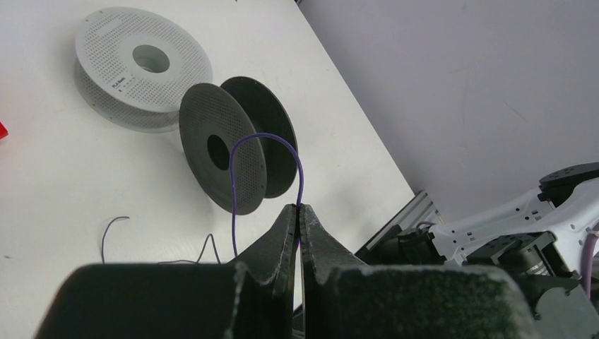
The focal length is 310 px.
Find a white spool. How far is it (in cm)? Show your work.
Pixel: (142, 59)
Opposite edges: (100, 113), (169, 20)
Apparent size = sqrt((169 - 100)^2 + (113 - 20)^2) = 116 px
Actual size ≈ 19.9 cm
Distance from the camera = focal length * actual size / apparent size = 310 * 19.9 / 116 = 53.2 cm
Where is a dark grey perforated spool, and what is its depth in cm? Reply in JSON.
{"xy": [229, 112], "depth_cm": 37.2}
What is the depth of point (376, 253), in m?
0.694
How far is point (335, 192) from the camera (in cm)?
69.9
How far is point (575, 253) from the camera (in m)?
0.334
